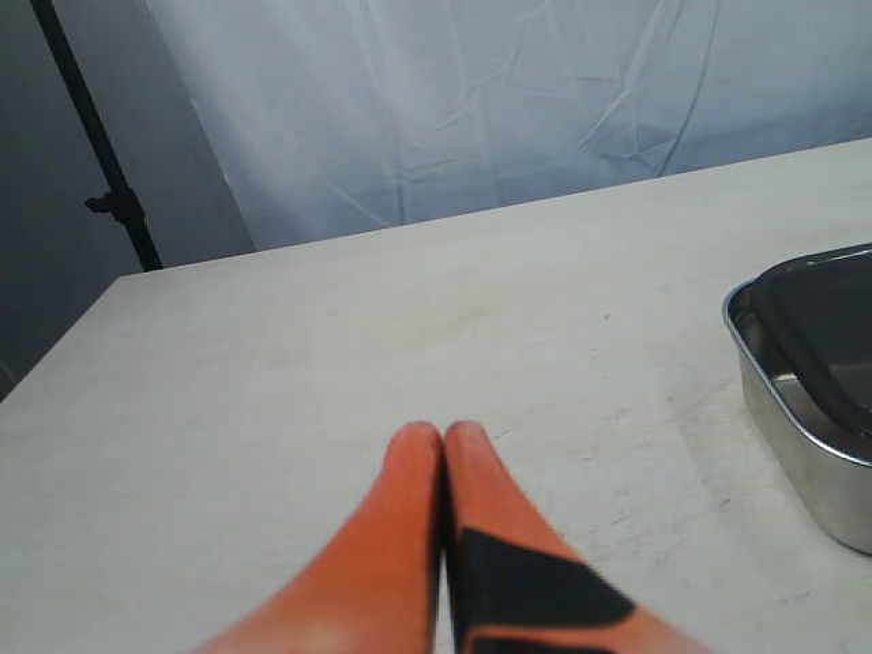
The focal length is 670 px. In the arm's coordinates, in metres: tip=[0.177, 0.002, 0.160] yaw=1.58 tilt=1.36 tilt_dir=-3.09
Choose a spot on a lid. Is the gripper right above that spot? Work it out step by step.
Lid: pixel (812, 300)
Spot straight below the gripper: below the picture
Error right in the picture ≈ 0.186 m
Error up in the picture ≈ 0.233 m
Picture right, in the arm's axes = (cos(yaw), sin(yaw)) = (cos(1.58), sin(1.58)) = (-0.009, 1.000)
Picture up, in the arm's axes = (-sin(yaw), cos(yaw)) = (-1.000, -0.009)
Move = error right × picture right + error up × picture up = 0.186 × (-0.009, 1.000) + 0.233 × (-1.000, -0.009) = (-0.235, 0.184) m
Goal = tip + move = (0.177, 0.002) + (-0.235, 0.184) = (-0.058, 0.186) m
Length of the move = √((-0.235)² + 0.184²) = 0.298 m
Lined up (within 0.02 m)? 0.298 ≥ 0.02, so no
